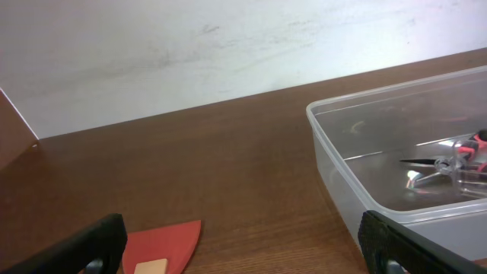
the orange scraper at (166, 243) distance along gripper axis ... 0.134 m
alignment offset from the gripper's centerline to the orange scraper at (166, 243) ... left by 0.091 m, then down by 0.167 m
